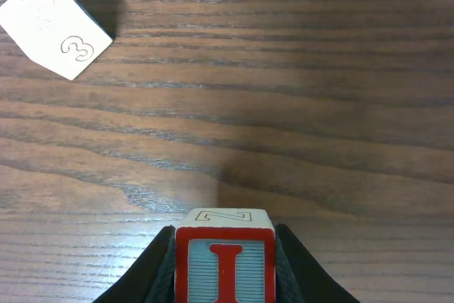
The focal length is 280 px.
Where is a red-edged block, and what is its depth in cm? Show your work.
Pixel: (225, 236)
Edge pixels: (176, 255), (274, 255)
Size in the image = 274 − 176 = 98 px
Real size ≈ 2.8 cm
Depth = focal length × real size / size in the image = 280 × 2.8 / 98 = 8.0 cm
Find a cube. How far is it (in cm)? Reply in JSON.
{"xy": [60, 37], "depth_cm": 11.7}
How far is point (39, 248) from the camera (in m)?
0.14
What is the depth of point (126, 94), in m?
0.14
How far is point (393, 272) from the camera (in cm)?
12.5
